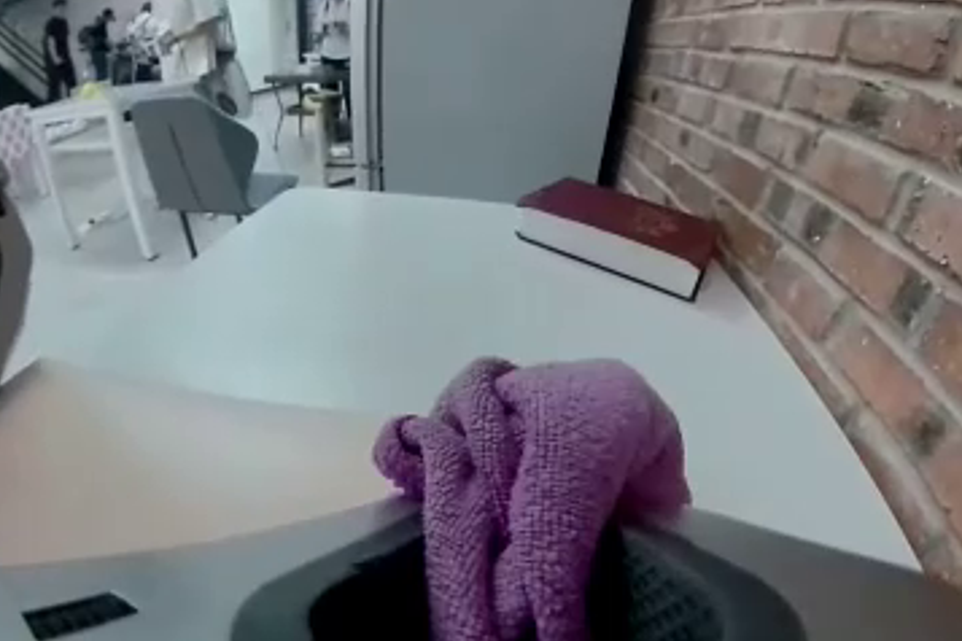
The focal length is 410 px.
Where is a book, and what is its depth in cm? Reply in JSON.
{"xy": [661, 246], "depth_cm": 41.4}
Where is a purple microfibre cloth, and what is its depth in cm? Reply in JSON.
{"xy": [524, 461], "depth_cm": 8.1}
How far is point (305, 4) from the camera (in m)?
3.840
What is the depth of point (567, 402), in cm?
9.3
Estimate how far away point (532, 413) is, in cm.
8.9
